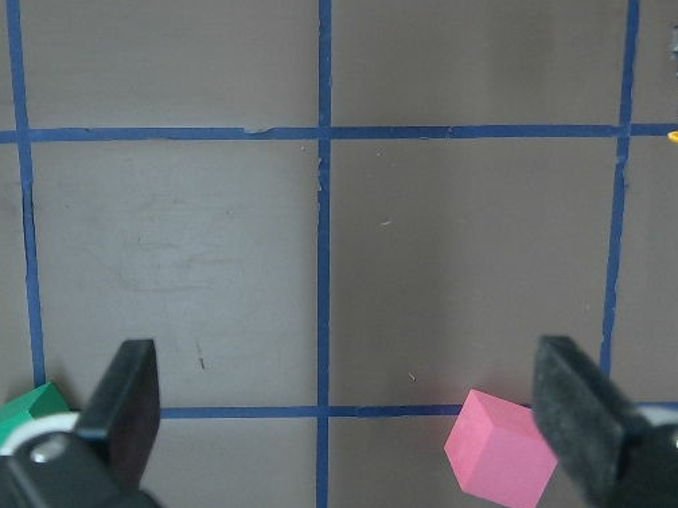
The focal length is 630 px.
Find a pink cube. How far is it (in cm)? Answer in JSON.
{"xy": [502, 461], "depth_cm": 47.1}
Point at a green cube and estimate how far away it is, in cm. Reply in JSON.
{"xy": [45, 401], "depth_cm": 50.7}
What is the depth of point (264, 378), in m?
0.529
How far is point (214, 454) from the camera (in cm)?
54.0
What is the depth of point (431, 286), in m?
0.518
